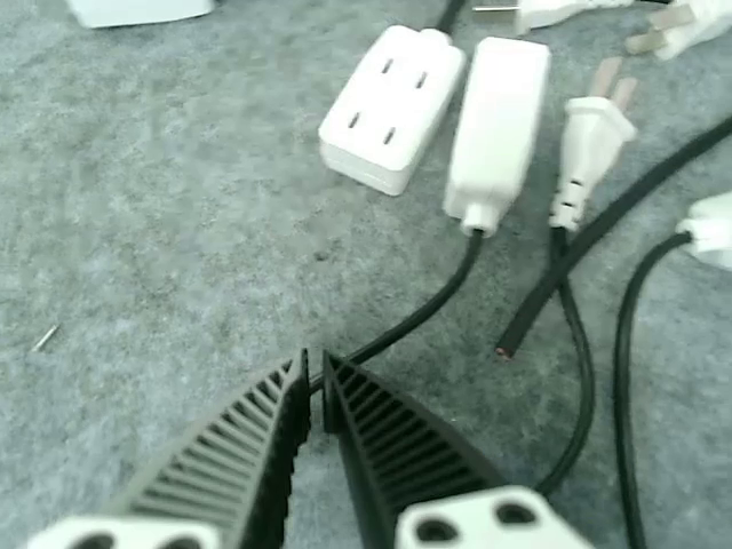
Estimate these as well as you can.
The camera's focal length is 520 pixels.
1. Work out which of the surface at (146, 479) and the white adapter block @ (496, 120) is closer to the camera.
the surface at (146, 479)
